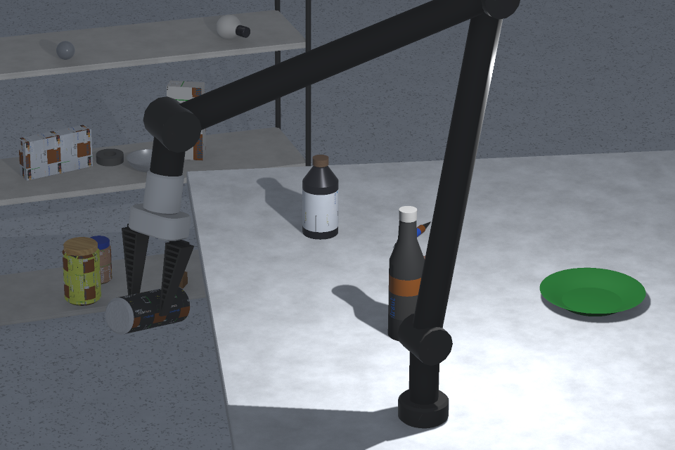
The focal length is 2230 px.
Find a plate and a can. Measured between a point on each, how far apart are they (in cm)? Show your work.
Plate: pixel (592, 291), depth ≈ 394.0 cm
Can: pixel (144, 311), depth ≈ 316.9 cm
Offset across the image ≈ 72.4 cm
Depth offset = 394.0 - 316.9 = 77.1 cm
Distance = √(offset across the image² + depth offset²) = √(72.4² + 77.1²) = 105.8 cm
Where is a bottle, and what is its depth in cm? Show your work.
Position in the image: (320, 200)
Edge pixels: (320, 155), (320, 239)
Span in the image = 239 - 155 = 84 px
Physical span ≈ 15.9 cm
Distance from the camera = focal length · physical span / span in the image = 2230 · 15.9 / 84 = 422.1 cm
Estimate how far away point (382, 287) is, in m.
3.959
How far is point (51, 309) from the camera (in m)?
5.309
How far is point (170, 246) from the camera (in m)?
3.159
